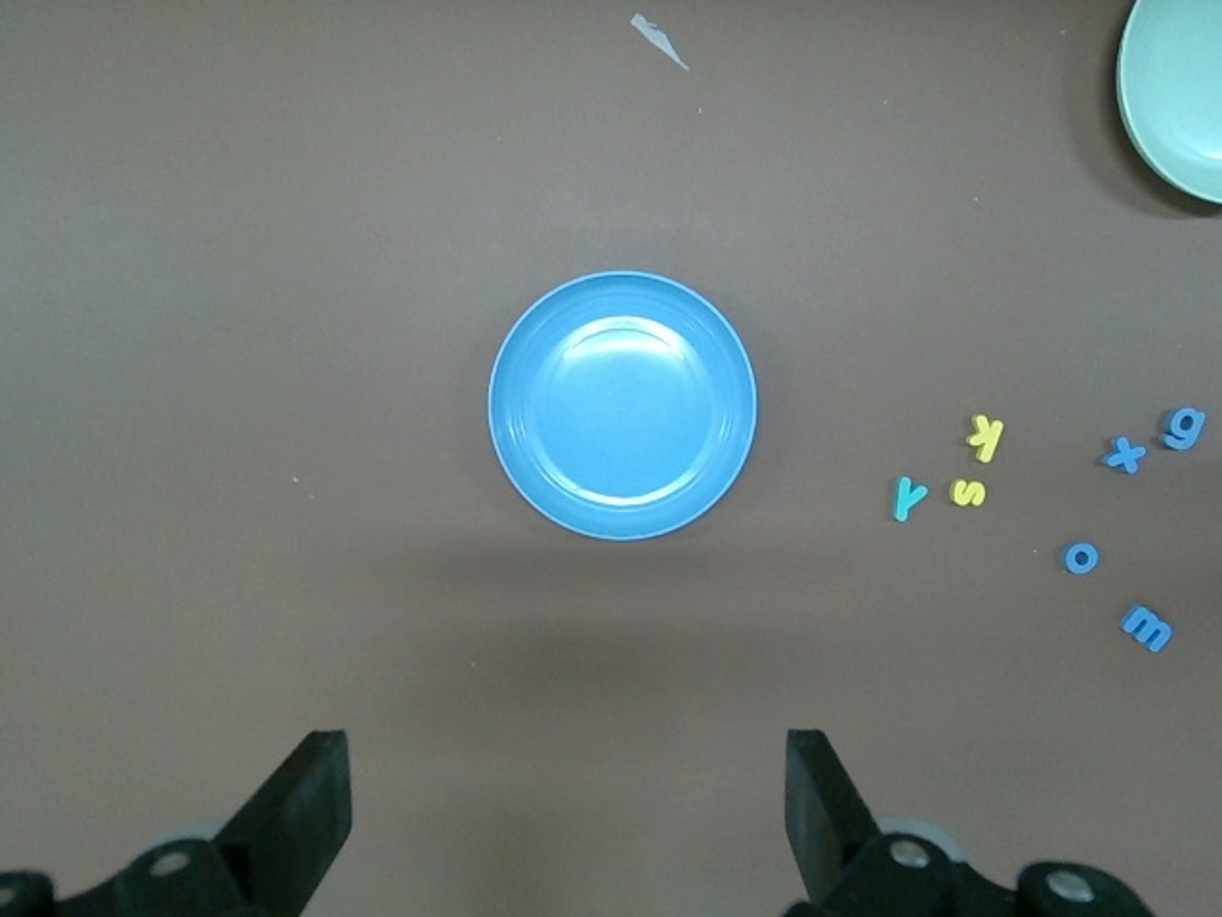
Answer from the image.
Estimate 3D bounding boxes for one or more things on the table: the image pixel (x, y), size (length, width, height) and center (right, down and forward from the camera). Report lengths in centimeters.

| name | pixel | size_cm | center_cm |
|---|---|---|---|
| blue plate | [623, 404] | [19.3, 19.2, 2.0] | [0.8, -3.8, 55.9] |

